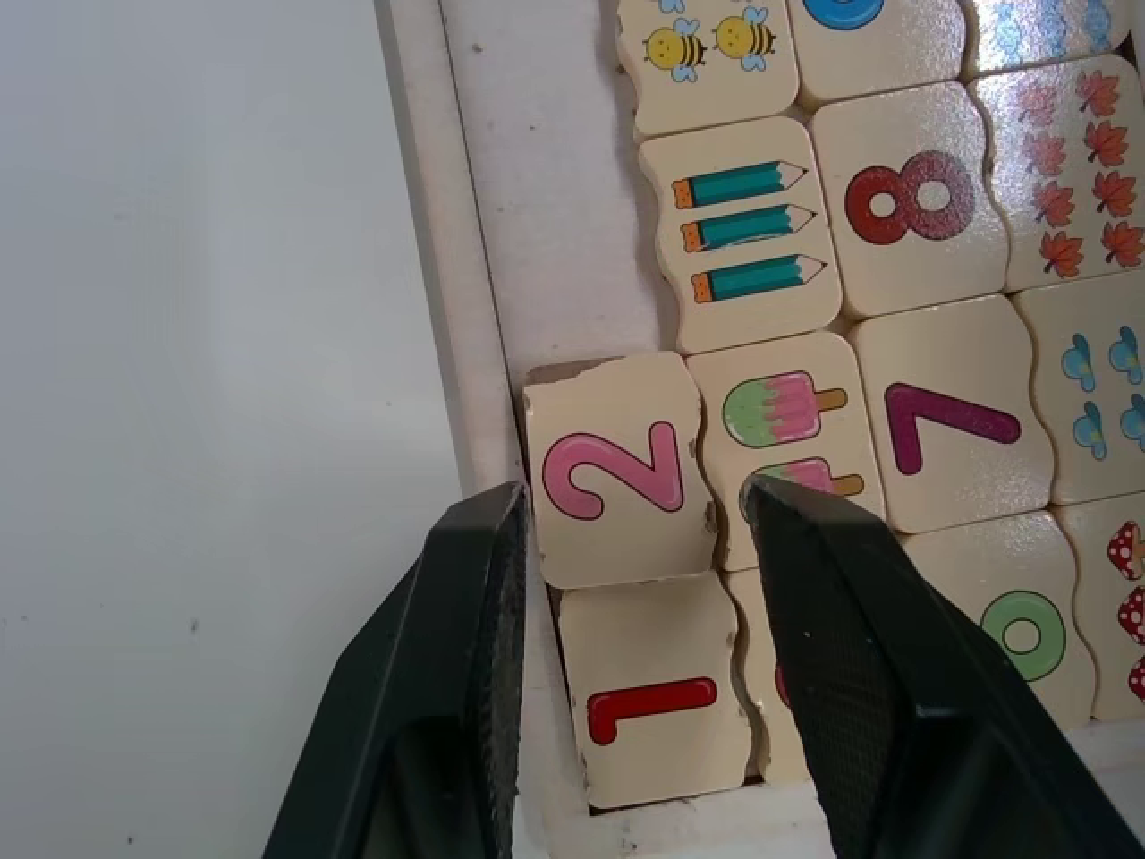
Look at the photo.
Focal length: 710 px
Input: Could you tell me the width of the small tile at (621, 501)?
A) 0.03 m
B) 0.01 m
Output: A)
